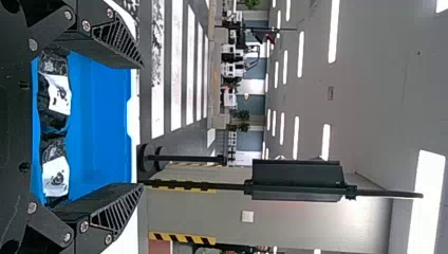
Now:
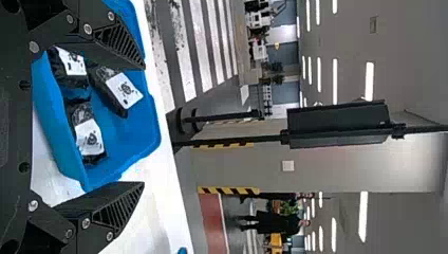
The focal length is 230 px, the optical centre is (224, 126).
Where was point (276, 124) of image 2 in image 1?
[239, 172]
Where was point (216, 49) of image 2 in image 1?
[189, 91]
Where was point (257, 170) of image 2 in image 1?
[215, 219]
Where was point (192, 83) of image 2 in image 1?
[162, 120]
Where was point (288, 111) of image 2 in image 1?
[254, 162]
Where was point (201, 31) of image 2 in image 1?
[178, 72]
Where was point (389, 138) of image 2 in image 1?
[343, 198]
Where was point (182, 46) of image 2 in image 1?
[157, 83]
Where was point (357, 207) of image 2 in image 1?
out of view
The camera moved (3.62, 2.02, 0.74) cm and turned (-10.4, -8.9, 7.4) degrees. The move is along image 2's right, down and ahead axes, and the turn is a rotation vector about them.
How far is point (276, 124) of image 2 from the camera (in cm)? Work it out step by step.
Match in image 1: (239, 172)
Lens distortion: small
With the camera's turn undone = (239, 172) rotated by (10.4, 8.9, -7.4) degrees = (278, 126)
Shift in x = 278 - 276 = 2 px, too small to triangulate
Estimated depth ≈ 306.4 cm
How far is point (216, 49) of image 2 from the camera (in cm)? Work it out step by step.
Match in image 1: (189, 91)
Lens distortion: small
With the camera's turn undone = (189, 91) rotated by (10.4, 8.9, -7.4) degrees = (217, 50)
Shift in x = 217 - 216 = 1 px, too small to triangulate
Estimated depth ≈ 426.3 cm
